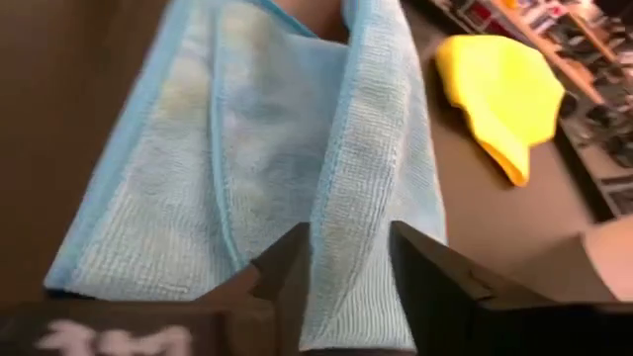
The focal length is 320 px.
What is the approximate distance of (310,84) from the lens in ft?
0.677

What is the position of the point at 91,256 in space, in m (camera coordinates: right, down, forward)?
(-0.073, 0.025, 0.102)

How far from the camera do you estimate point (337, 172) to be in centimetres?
13.4

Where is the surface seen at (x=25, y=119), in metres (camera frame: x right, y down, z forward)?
(-0.103, -0.021, 0.112)

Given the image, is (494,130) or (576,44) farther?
(576,44)

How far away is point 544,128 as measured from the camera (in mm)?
384

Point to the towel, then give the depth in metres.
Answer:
(366,157), 0.140 metres

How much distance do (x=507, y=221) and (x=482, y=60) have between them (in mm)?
193

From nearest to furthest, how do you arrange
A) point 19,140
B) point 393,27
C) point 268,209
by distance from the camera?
point 19,140, point 268,209, point 393,27

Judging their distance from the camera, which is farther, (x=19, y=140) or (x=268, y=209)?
(x=268, y=209)

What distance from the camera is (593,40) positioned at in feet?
8.692

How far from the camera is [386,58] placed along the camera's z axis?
0.166 m

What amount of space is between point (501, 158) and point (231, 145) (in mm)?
292

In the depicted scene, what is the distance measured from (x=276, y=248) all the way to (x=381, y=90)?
0.104 m

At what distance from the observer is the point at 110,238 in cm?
10.8

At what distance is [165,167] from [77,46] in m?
0.066

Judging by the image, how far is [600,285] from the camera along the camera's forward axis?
331 mm

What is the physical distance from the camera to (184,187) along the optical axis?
0.430 feet
